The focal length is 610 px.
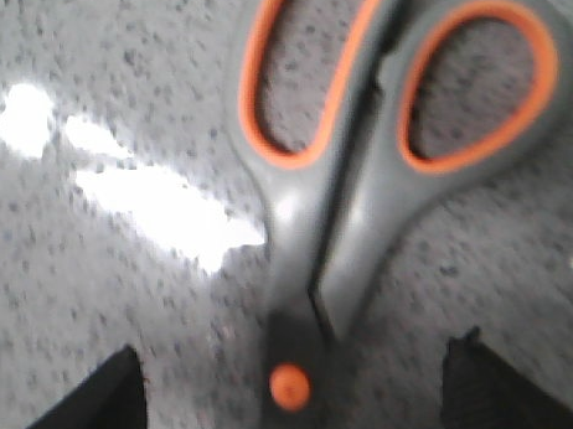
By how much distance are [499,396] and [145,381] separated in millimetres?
99

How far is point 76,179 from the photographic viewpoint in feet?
0.538

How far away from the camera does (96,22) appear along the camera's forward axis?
0.162m

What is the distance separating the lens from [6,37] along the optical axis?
164 mm

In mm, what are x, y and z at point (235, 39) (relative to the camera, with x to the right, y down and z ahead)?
(-13, -44, 156)

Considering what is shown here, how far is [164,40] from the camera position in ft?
0.526

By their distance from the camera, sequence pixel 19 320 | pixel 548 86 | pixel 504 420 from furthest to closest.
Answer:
pixel 19 320, pixel 548 86, pixel 504 420

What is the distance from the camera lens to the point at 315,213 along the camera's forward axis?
155 mm

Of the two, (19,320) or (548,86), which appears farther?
(19,320)

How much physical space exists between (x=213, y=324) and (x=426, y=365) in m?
0.058

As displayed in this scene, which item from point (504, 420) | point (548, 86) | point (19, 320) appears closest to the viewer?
point (504, 420)

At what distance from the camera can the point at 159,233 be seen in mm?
163

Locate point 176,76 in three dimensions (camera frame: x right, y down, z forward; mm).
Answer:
(-29, -36, 160)

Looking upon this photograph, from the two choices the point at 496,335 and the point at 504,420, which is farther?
the point at 496,335

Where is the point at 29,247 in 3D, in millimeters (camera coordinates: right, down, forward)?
(-69, 9, 166)

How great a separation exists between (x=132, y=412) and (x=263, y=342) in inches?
2.46

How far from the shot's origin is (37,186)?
6.50 inches

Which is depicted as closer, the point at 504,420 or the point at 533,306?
the point at 504,420

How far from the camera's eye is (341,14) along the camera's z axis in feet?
0.513

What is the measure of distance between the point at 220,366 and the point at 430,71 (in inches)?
3.75

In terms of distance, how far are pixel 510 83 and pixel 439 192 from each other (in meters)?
0.033

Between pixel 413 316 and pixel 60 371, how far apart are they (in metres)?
0.097

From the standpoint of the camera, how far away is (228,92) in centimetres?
15.6
